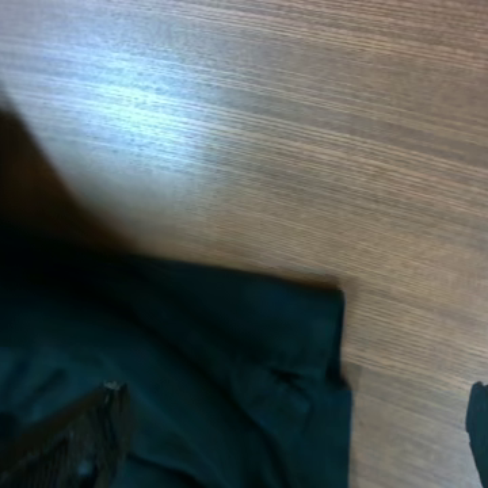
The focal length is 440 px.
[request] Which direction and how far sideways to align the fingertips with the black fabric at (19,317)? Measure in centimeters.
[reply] Left: 19.7 cm
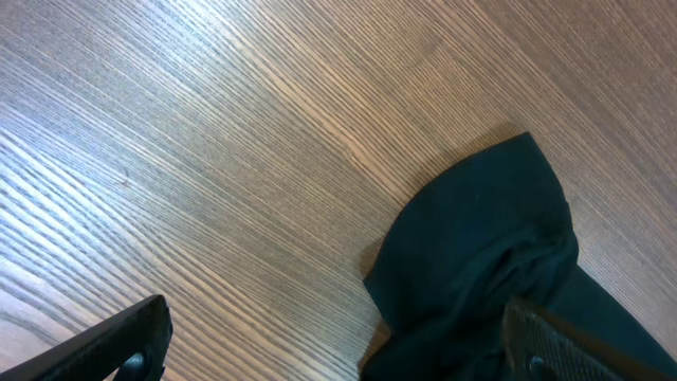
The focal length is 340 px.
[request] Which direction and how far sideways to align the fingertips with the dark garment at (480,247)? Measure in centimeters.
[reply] Right: 10.6 cm
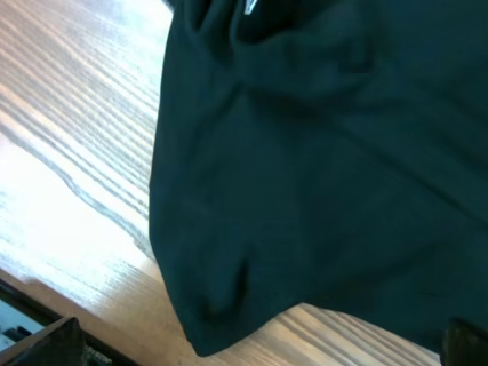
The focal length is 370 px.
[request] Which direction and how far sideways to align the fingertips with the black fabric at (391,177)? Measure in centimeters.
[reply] Right: 10.3 cm
